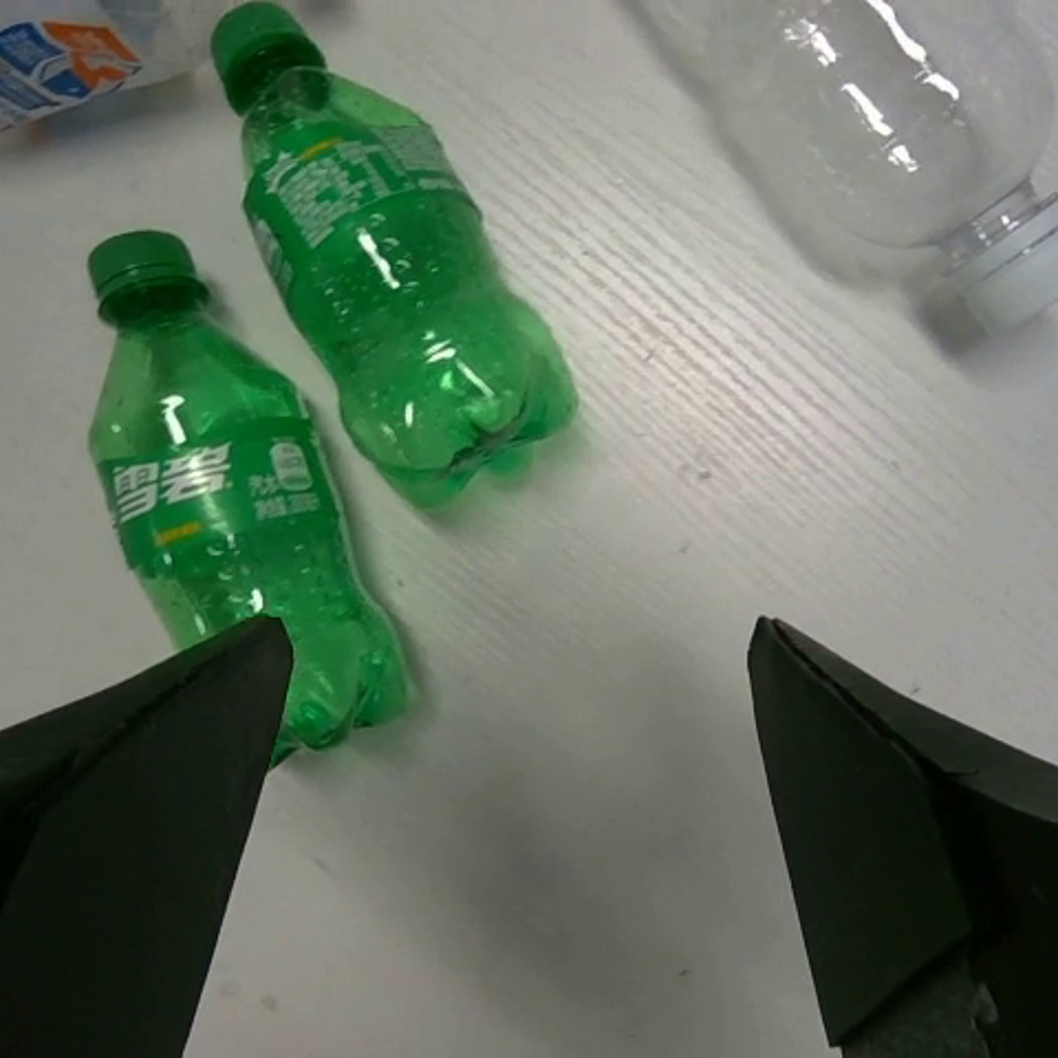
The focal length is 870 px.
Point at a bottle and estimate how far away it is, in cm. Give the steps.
Position in the image: (452, 375)
Endpoints: (281, 286), (466, 193)
Apparent size = sqrt((466 - 281)**2 + (286 - 193)**2) = 207 px
Physical size ~ 5.5 cm
Distance = focal length * physical size / apparent size = 870 * 5.5 / 207 = 23.1 cm
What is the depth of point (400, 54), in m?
0.273
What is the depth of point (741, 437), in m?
0.264
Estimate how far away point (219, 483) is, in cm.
22.5
